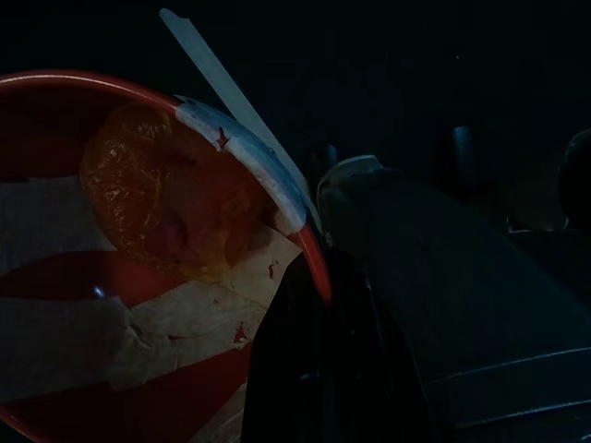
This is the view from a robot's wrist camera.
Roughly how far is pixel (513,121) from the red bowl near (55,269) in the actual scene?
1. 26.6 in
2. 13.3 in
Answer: 1
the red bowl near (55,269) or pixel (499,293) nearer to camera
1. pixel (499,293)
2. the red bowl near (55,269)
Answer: 1
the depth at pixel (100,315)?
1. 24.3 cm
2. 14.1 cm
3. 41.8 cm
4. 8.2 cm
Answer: 2
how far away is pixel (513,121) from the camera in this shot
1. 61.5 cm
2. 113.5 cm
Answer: 1
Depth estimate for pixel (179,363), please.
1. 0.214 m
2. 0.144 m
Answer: 2
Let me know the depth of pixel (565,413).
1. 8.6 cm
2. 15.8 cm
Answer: 1
